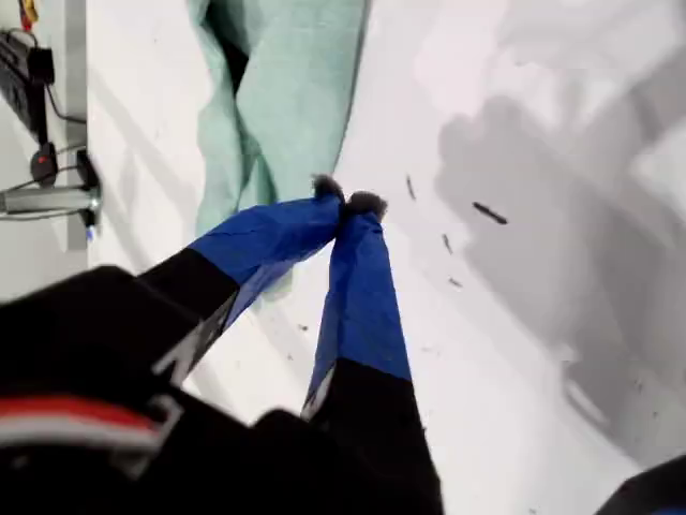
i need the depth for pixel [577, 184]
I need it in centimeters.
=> 18.1
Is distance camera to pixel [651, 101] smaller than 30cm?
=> yes
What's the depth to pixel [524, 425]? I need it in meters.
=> 0.210
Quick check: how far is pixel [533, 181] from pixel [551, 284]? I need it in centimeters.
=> 3.8
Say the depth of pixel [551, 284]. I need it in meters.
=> 0.193
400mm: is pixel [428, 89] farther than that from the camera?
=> no
